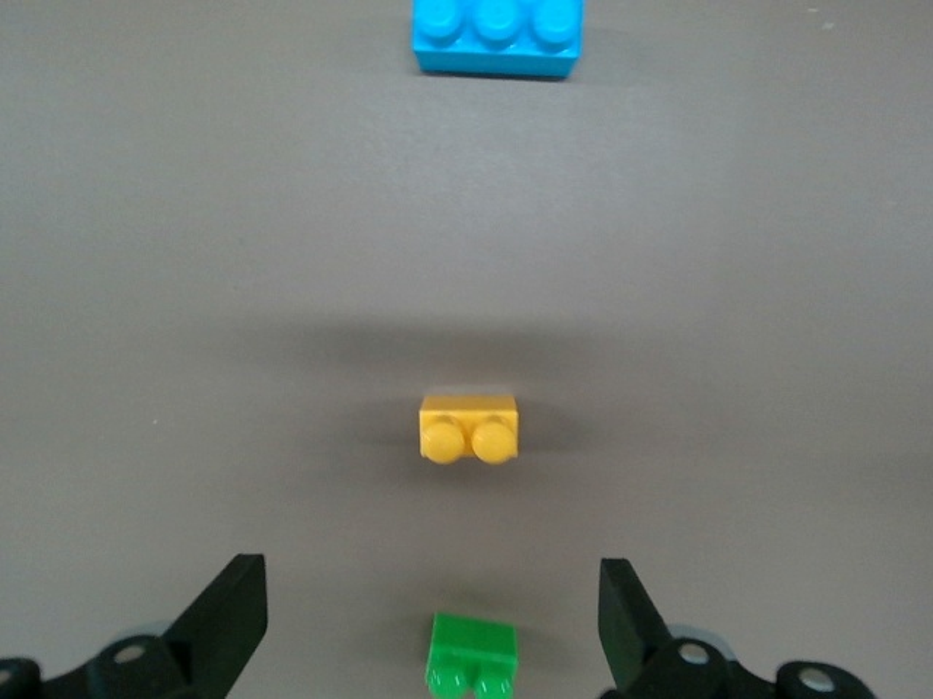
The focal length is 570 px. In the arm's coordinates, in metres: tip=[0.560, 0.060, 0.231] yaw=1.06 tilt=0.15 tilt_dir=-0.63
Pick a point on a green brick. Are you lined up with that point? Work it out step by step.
Green brick: pixel (474, 651)
Where the gripper would land: (461, 367)
Gap right in the image ≈ 0.005 m
Gap up in the image ≈ -0.198 m
Image right, in the arm's axes = (cos(yaw), sin(yaw)) = (cos(1.06), sin(1.06)) = (0.489, 0.872)
Image up, in the arm's axes = (-sin(yaw), cos(yaw)) = (-0.872, 0.489)
Move = gap right * image right + gap up * image up = 0.005 * (0.489, 0.872) + (-0.198) * (-0.872, 0.489) = (0.175, -0.092) m
Goal = tip + move = (0.560, 0.060) + (0.175, -0.092) = (0.735, -0.032) m
Distance to move = sqrt(0.175^2 + (-0.092)^2) = 0.198 m
Lined up (within 0.02 m)? 0.198 >= 0.02, so no
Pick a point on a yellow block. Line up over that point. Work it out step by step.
Yellow block: pixel (461, 425)
Where the gripper would land: (461, 367)
Gap right in the image ≈ 0.000 m
Gap up in the image ≈ -0.027 m
Image right, in the arm's axes = (cos(yaw), sin(yaw)) = (cos(1.06), sin(1.06)) = (0.489, 0.872)
Image up, in the arm's axes = (-sin(yaw), cos(yaw)) = (-0.872, 0.489)
Move = gap right * image right + gap up * image up = 0.000 * (0.489, 0.872) + (-0.027) * (-0.872, 0.489) = (0.024, -0.013) m
Goal = tip + move = (0.560, 0.060) + (0.024, -0.013) = (0.584, 0.047) m
Distance to move = sqrt(0.024^2 + (-0.013)^2) = 0.027 m
Lined up before moving (within 0.02 m)? 0.027 >= 0.02, so no
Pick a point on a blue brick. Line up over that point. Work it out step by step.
Blue brick: pixel (500, 37)
Where the gripper would land: (461, 367)
Gap right in the image ≈ 0.027 m
Gap up in the image ≈ 0.194 m
Image right, in the arm's axes = (cos(yaw), sin(yaw)) = (cos(1.06), sin(1.06)) = (0.489, 0.872)
Image up, in the arm's axes = (-sin(yaw), cos(yaw)) = (-0.872, 0.489)
Move = gap right * image right + gap up * image up = 0.027 * (0.489, 0.872) + 0.194 * (-0.872, 0.489) = (-0.156, 0.118) m
Goal = tip + move = (0.560, 0.060) + (-0.156, 0.118) = (0.404, 0.178) m
Distance to move = sqrt((-0.156)^2 + 0.118^2) = 0.196 m
Lined up before moving (within 0.02 m)? 0.196 >= 0.02, so no
